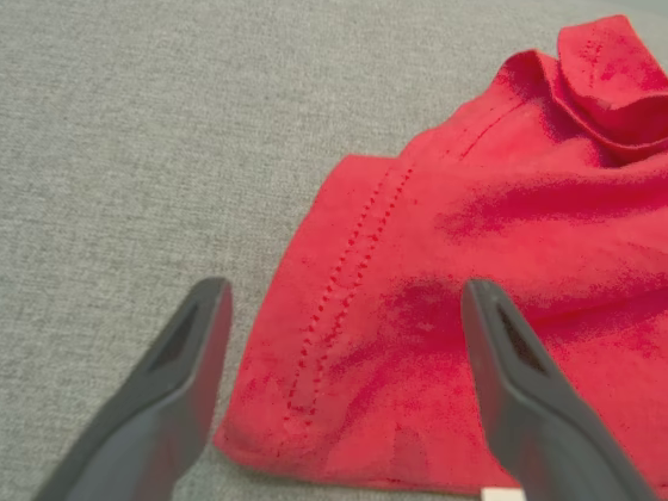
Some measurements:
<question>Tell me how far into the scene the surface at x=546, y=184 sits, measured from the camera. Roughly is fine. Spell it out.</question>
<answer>seventeen centimetres</answer>
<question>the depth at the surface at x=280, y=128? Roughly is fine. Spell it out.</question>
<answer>twenty-one centimetres</answer>
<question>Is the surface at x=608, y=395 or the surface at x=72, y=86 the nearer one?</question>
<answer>the surface at x=608, y=395</answer>
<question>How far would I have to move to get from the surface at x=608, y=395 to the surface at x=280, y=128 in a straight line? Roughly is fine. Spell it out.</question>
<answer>thirteen centimetres</answer>
